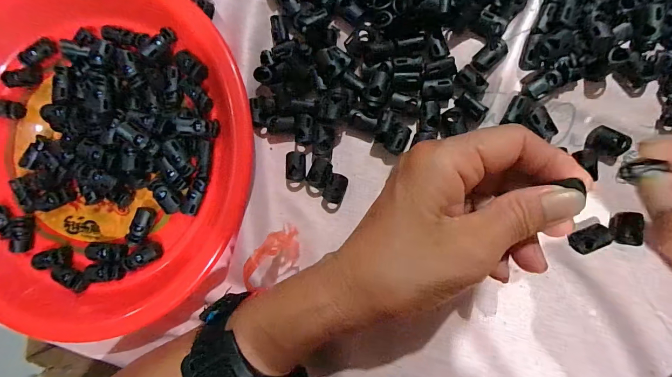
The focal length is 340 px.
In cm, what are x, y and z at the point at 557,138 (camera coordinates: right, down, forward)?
(14.1, -3.2, 21.6)

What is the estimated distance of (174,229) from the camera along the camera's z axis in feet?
0.818

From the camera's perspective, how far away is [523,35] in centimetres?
21.4

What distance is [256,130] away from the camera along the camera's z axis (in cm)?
24.1

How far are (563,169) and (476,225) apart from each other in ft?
0.178

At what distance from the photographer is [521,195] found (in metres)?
0.161

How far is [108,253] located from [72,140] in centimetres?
8.6

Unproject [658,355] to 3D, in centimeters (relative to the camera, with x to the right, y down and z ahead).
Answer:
(19.2, 9.9, 20.2)

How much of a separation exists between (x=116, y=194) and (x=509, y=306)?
0.281 m

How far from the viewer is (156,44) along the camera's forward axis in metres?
0.237

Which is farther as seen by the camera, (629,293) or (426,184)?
(629,293)

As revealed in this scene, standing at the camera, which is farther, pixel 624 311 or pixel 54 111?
pixel 54 111

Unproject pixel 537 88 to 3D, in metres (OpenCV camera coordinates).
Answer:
(0.125, -0.062, 0.209)

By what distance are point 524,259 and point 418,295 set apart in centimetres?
6.9

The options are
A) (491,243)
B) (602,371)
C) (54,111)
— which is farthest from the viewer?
(54,111)

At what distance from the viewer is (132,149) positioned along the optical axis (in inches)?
9.23

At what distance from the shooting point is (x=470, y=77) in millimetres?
214

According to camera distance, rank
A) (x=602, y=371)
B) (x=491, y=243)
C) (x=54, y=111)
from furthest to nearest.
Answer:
1. (x=54, y=111)
2. (x=602, y=371)
3. (x=491, y=243)

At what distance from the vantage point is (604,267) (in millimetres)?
209

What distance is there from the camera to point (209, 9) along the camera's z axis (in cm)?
25.2

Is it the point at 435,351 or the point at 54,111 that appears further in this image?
the point at 54,111

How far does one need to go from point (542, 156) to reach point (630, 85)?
0.343 feet

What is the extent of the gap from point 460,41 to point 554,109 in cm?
7.4
